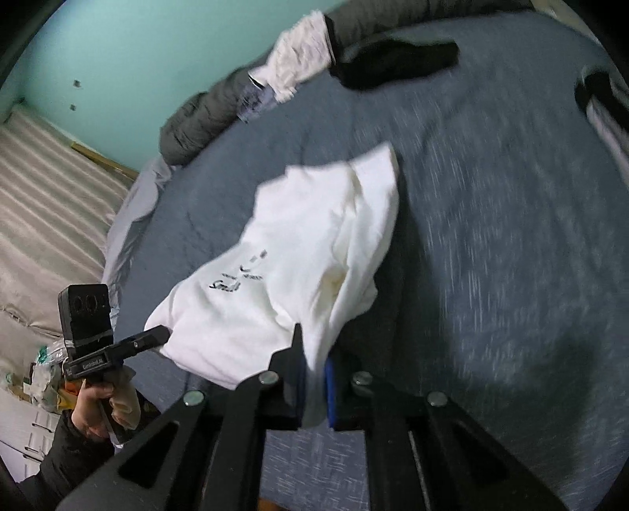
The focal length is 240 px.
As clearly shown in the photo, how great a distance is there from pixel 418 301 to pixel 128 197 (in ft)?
6.29

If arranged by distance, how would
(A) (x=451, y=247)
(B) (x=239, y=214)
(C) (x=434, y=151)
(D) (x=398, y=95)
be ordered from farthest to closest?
(B) (x=239, y=214) → (D) (x=398, y=95) → (C) (x=434, y=151) → (A) (x=451, y=247)

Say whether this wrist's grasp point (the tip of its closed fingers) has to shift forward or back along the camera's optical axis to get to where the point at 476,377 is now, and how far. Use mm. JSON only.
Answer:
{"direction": "forward", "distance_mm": 23}

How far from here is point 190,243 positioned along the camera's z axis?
593 mm

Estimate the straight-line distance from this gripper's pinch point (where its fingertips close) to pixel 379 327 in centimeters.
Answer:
11.9

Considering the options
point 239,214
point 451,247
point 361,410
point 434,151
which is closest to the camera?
point 361,410

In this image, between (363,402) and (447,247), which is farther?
(447,247)

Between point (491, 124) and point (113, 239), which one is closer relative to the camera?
point (491, 124)

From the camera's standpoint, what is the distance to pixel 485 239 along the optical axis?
0.624ft

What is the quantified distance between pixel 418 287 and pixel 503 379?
0.12 meters

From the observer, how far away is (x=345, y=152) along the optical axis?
366 millimetres

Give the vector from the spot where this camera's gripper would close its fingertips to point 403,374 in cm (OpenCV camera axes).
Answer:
(8.2, 5.6, 6.5)

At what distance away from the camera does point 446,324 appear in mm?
189

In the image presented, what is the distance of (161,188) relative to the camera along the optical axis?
1192 millimetres

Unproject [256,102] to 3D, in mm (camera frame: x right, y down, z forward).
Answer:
(-196, -609, 704)

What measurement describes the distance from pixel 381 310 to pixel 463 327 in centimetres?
8.4

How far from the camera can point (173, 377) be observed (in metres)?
0.41

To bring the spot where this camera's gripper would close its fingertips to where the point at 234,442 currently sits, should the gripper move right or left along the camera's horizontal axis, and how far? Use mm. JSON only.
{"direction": "left", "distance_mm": 21}

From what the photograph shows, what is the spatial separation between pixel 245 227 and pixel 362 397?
0.42 metres

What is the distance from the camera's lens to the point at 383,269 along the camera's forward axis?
9.80 inches

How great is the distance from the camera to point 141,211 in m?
1.10

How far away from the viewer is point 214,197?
620mm

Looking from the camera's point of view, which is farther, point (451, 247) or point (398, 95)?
point (398, 95)

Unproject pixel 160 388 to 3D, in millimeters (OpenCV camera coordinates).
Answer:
(-345, 269, 432)

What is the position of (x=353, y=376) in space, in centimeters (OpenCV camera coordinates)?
(1.5, 3.8, 8.1)

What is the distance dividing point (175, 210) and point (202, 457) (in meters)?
0.99

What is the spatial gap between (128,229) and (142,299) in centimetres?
61.0
